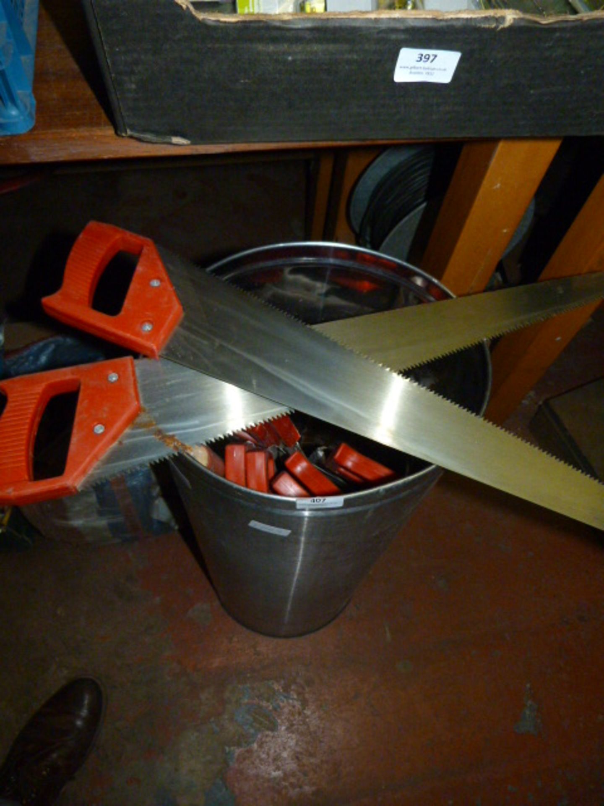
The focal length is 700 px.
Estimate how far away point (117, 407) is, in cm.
53.2
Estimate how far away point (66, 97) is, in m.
0.564
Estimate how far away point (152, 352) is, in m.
0.545
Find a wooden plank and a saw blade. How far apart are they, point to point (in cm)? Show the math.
Wooden plank: pixel (485, 209), depth ≈ 70.0 cm
Saw blade: pixel (180, 417), depth ≈ 55.0 cm
Difference in the image plane ≈ 34.4 cm
Depth difference = 70.0 - 55.0 = 15.0 cm
Distance = sqrt(difference in the image plane^2 + depth difference^2) = sqrt(34.4^2 + 15.0^2) = 37.5 cm
